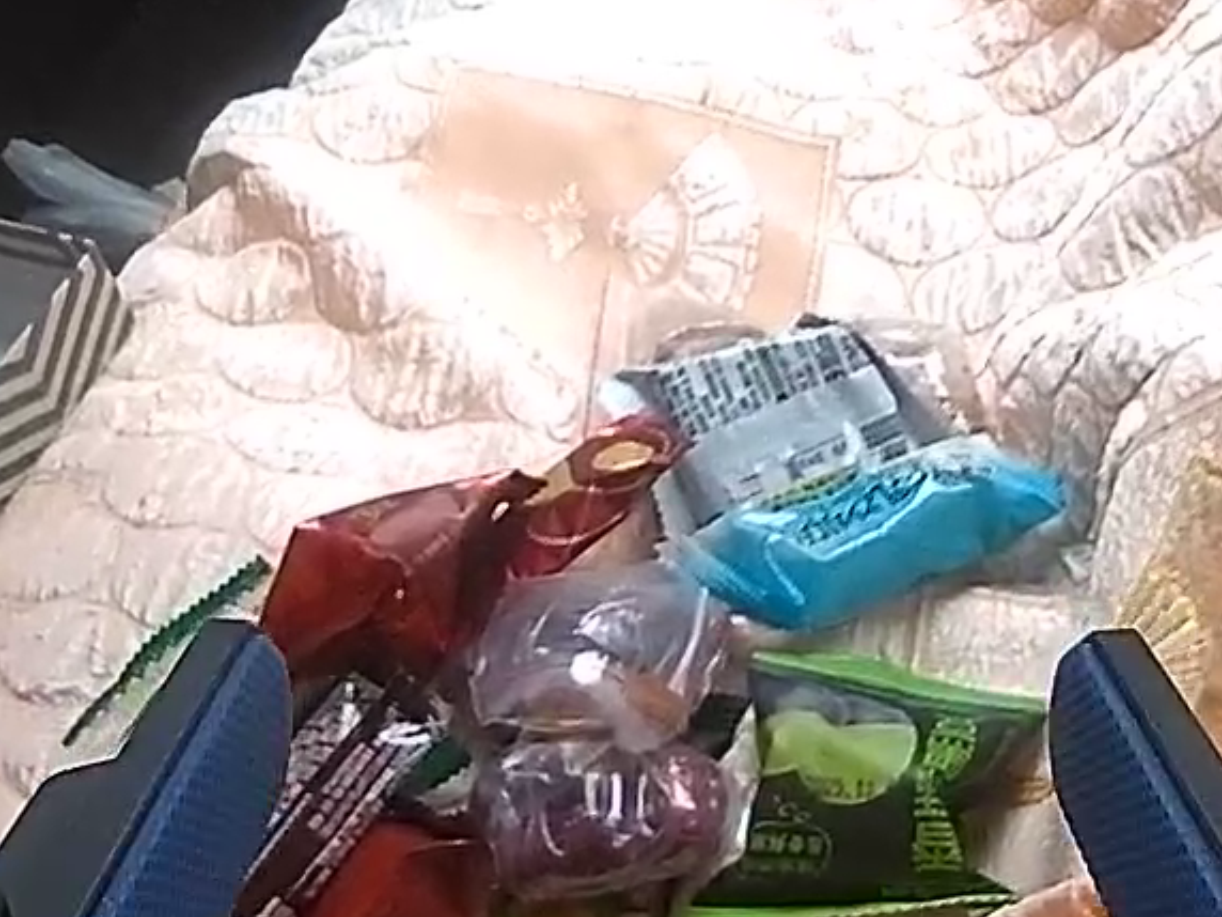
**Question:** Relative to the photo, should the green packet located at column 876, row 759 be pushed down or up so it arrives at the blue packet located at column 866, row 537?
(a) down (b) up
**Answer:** (b)

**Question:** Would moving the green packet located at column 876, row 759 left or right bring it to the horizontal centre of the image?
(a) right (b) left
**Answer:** (b)

